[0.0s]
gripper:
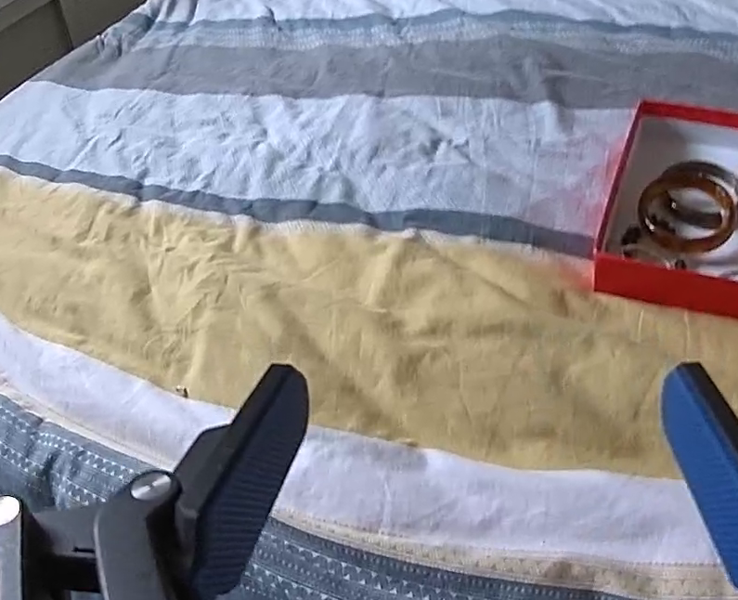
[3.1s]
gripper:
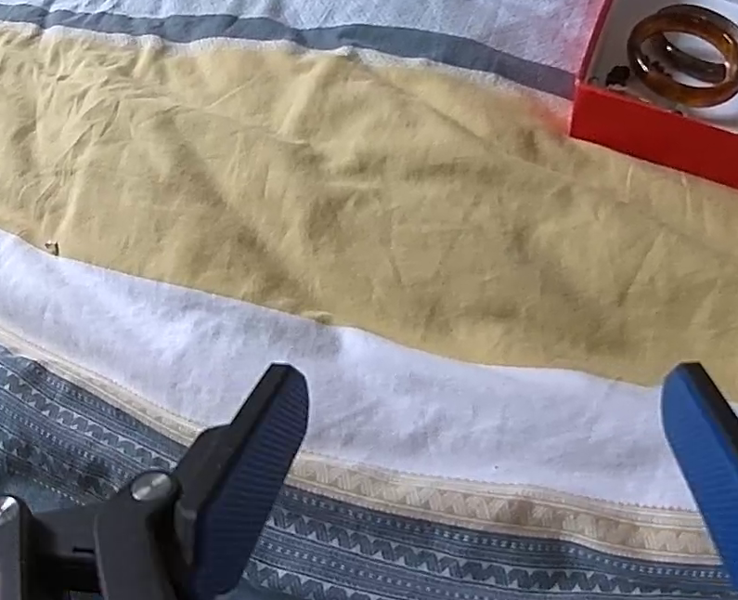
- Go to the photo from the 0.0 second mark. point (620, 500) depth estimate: 24.9 centimeters
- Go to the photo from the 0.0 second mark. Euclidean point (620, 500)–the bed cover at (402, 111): 42.2 centimeters
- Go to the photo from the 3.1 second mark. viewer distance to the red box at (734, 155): 22.9 centimeters
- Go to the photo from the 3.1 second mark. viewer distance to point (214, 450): 8.9 centimeters
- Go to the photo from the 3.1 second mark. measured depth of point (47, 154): 29.9 centimeters
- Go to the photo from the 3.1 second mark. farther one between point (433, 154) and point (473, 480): Point (433, 154)
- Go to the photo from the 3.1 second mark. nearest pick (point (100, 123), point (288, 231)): Point (288, 231)
